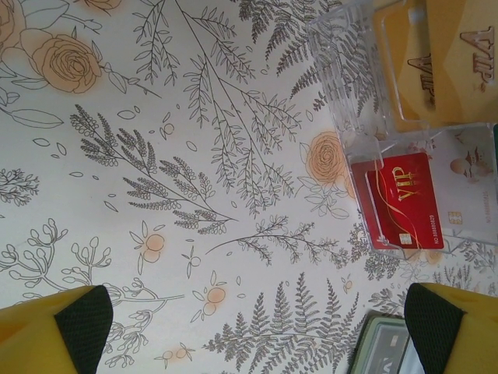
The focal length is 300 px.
Q1. Judging by the image, which way, down or up, should the red card at x=400, y=188 go to reach the tan-orange credit card at x=400, y=23?
A: down
B: up
A1. B

Q2. Keeping the camera still, which direction would the red card at x=400, y=188 have to move to be centred left-to-right in the image? Pick left or right.
A: left
B: right
A2. A

Q3. Is the width of the red card at x=400, y=188 greater than 0.09 m?
A: Yes
B: No
A3. B

